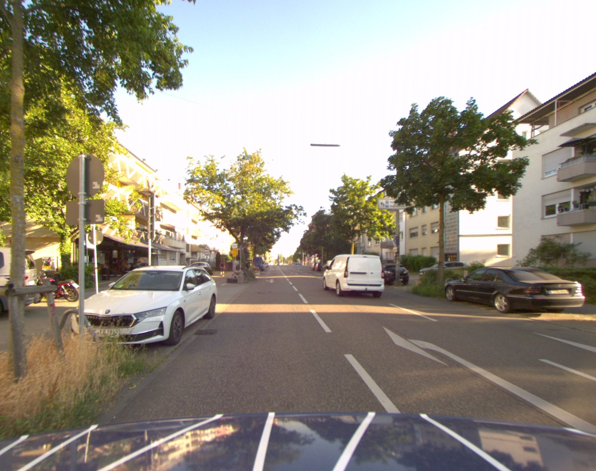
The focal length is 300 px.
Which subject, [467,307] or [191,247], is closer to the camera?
[467,307]

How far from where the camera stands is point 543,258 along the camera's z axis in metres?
20.9

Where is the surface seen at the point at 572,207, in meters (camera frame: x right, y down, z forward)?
(17.10, -1.61, 20.61)

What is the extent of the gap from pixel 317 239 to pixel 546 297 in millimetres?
35054

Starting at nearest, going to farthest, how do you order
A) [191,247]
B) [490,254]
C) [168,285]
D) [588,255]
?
1. [168,285]
2. [588,255]
3. [490,254]
4. [191,247]

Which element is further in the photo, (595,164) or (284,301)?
(595,164)

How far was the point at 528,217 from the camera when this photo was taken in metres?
23.7

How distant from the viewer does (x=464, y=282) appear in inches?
447

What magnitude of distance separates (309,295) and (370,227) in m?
17.8

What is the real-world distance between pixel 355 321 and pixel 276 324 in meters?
2.07

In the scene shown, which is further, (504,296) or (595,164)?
(595,164)

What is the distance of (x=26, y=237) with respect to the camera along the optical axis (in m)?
18.8

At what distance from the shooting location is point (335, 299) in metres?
12.2

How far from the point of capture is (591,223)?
19175 millimetres

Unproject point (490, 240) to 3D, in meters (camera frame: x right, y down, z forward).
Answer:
(18.43, 0.63, 30.61)

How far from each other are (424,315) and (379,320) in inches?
75.8

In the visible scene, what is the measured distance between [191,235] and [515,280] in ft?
154

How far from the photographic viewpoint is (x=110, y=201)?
18.9 metres

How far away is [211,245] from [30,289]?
189 ft

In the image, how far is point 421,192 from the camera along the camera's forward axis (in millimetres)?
12705

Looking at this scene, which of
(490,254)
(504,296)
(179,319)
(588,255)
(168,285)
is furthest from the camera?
(490,254)

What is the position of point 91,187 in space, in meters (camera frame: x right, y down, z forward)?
(-2.63, -0.61, 3.59)

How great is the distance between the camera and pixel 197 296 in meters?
6.51
